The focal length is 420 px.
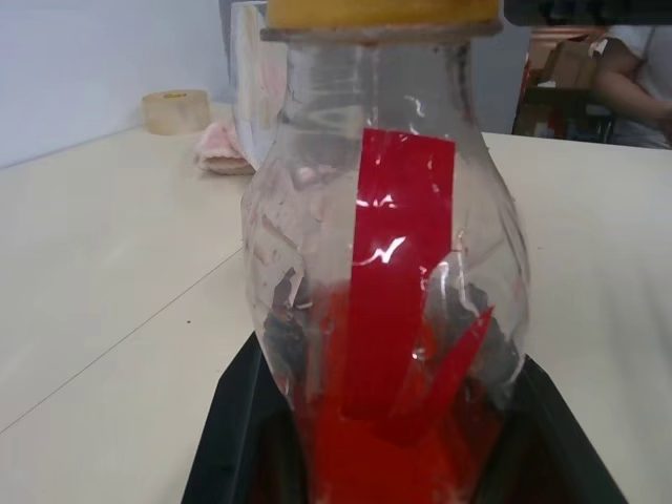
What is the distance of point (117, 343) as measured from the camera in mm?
258

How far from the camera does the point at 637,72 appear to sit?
35.36 inches

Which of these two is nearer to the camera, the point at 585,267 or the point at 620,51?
the point at 585,267

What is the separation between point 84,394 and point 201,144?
1.175 ft

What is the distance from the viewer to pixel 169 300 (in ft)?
0.961

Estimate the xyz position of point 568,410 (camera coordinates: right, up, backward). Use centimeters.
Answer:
(3.7, -2.5, -6.6)

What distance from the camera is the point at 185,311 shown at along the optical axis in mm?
282

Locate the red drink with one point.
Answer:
(390, 450)

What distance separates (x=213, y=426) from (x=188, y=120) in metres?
0.689

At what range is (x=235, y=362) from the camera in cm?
7.1

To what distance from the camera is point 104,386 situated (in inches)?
9.06

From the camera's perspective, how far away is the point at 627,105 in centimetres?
90.0

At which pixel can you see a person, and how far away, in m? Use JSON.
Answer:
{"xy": [630, 74], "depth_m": 0.907}

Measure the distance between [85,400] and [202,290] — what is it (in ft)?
0.339

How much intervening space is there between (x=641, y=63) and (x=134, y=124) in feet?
3.410

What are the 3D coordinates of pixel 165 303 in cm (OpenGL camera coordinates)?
(-12.0, -3.4, -29.0)

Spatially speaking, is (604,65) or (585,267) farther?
(604,65)

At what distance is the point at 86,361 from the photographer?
24.6cm
